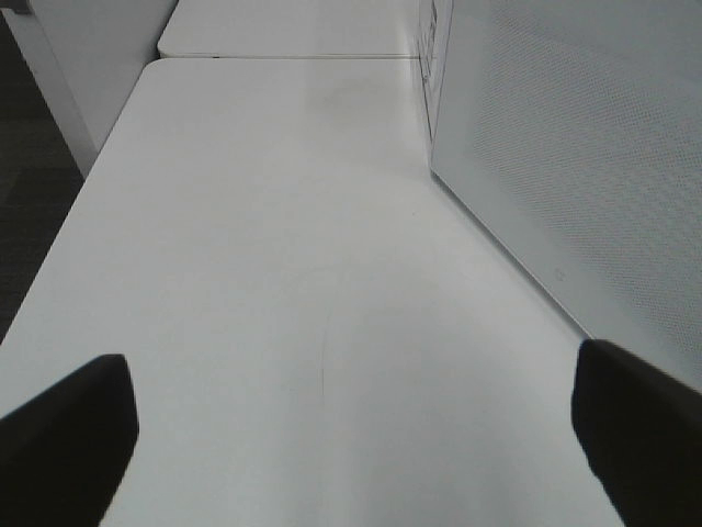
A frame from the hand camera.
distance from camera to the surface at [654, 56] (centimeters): 28.5
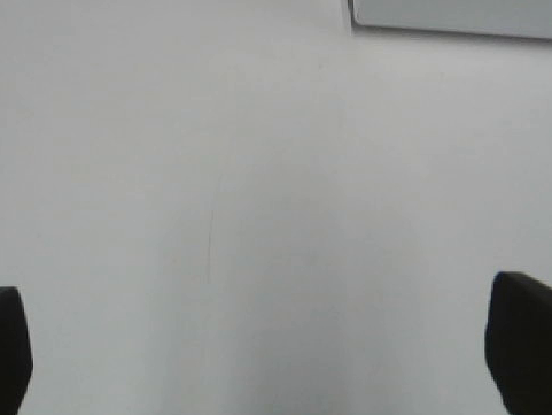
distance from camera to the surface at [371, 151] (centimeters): 43.9
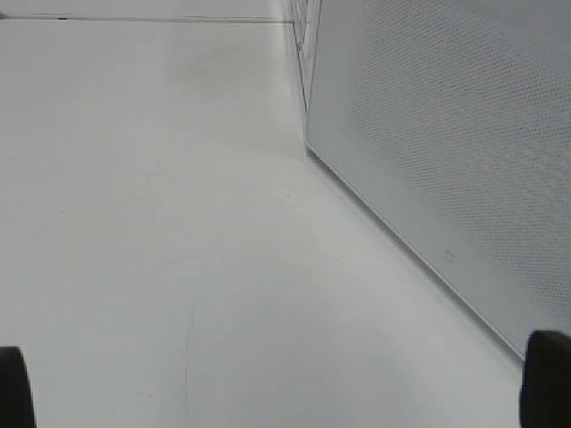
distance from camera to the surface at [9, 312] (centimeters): 42.4
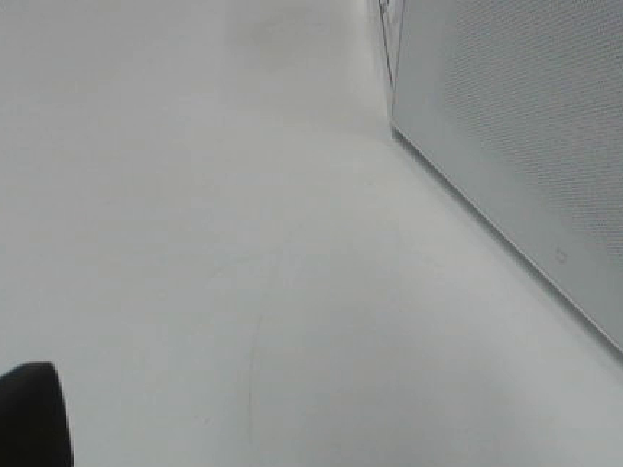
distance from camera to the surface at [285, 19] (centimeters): 65.6
